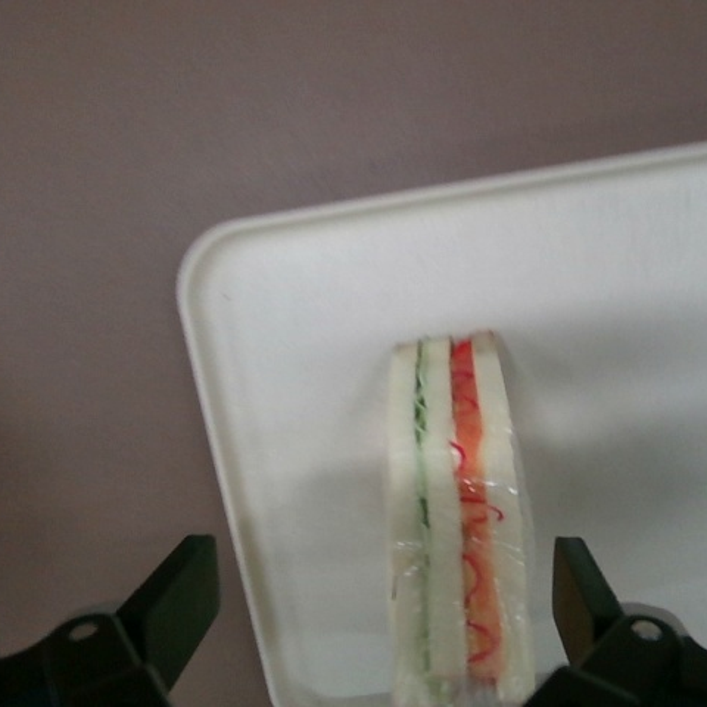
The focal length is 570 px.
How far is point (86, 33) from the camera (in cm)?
25.2
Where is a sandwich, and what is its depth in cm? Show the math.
Pixel: (457, 500)
Edge pixels: (388, 522), (527, 518)
Size in pixels = √((527 − 388)² + (522 − 518)²) = 139 px
True size ≈ 5.3 cm
Depth = focal length × true size ÷ size in pixels = 570 × 5.3 ÷ 139 = 21.7 cm
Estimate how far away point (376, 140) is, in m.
0.255
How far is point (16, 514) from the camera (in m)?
0.292
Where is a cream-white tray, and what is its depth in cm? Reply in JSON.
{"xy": [693, 368], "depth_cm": 26.7}
